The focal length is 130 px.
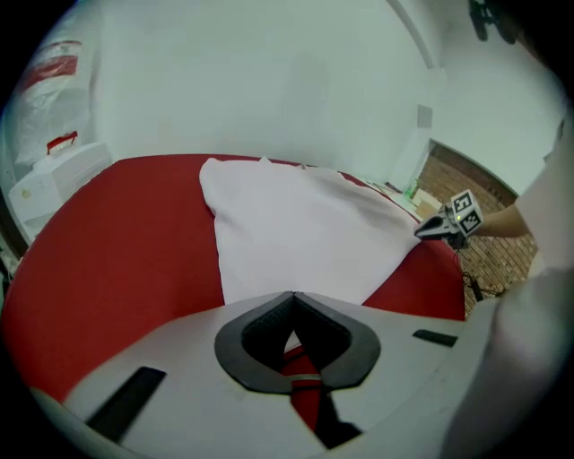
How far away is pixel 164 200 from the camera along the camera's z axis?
169mm

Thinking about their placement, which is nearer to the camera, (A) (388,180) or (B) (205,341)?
(B) (205,341)

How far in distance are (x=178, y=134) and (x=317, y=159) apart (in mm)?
632

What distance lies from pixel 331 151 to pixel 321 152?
7.1 centimetres

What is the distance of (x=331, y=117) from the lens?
0.55 meters

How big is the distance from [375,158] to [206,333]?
3.980 feet

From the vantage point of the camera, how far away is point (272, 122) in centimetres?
46.7

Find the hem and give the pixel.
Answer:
(269, 291)

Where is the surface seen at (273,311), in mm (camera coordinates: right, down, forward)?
(-11, 54, 78)

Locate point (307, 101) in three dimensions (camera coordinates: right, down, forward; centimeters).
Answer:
(7.5, -54.5, 45.8)

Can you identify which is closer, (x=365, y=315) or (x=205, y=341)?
(x=205, y=341)

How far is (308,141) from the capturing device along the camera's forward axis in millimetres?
588

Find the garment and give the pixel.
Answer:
[305, 234]

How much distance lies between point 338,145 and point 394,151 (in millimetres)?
706

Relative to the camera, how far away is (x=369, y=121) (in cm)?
63.8

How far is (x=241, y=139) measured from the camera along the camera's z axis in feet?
1.51

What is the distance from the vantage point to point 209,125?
14.77 inches

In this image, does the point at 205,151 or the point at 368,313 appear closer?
the point at 368,313

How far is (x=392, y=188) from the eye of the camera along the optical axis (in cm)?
102.7
